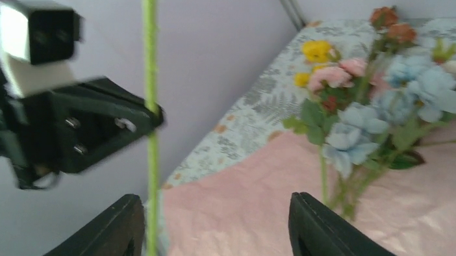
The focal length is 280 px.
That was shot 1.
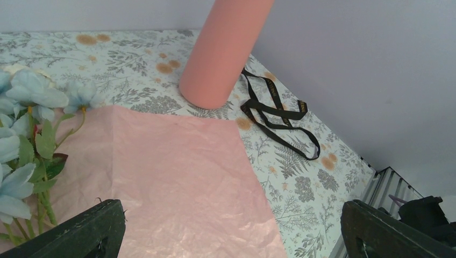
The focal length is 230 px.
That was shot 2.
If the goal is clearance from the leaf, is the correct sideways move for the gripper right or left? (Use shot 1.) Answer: left
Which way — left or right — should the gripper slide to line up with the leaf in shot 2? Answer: left
